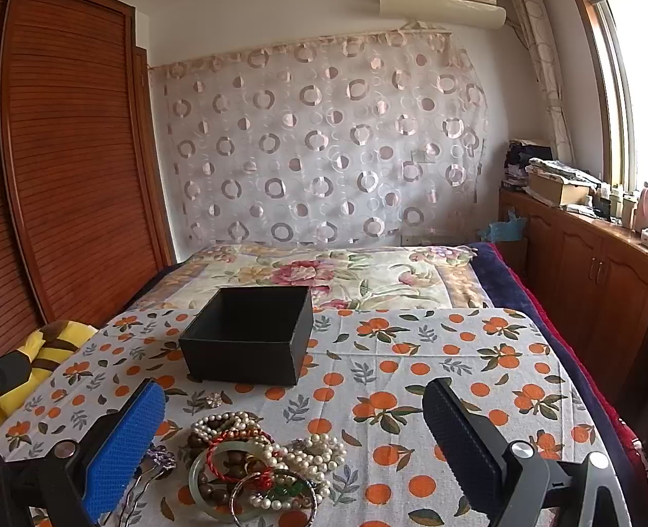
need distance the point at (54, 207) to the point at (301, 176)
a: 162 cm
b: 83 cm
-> a
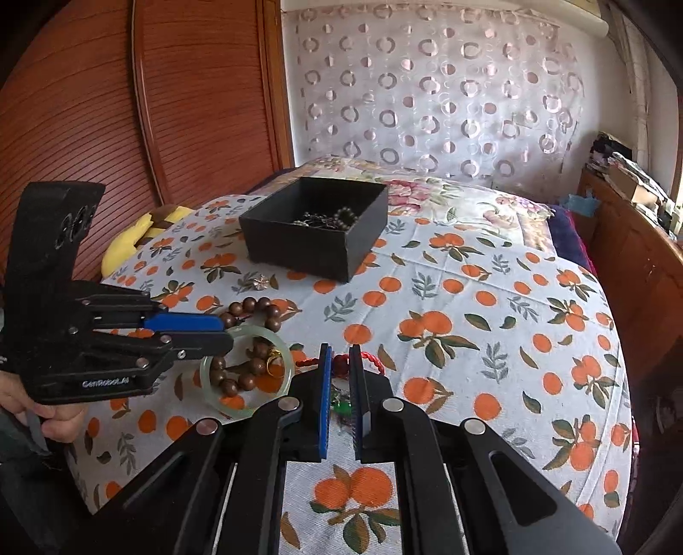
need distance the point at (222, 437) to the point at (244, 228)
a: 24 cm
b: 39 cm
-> a
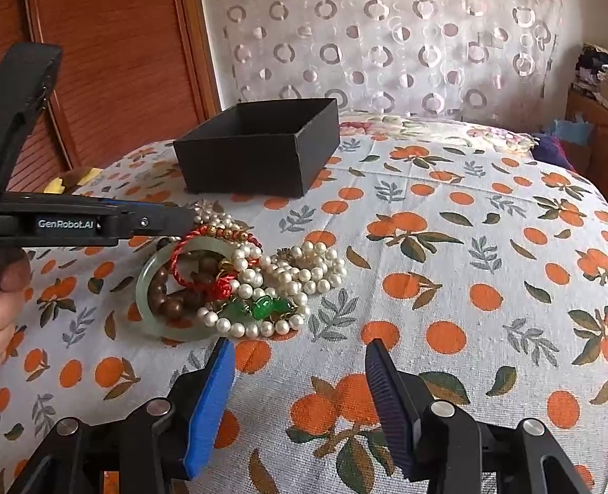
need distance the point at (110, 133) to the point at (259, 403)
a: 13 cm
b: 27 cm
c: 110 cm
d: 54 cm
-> c
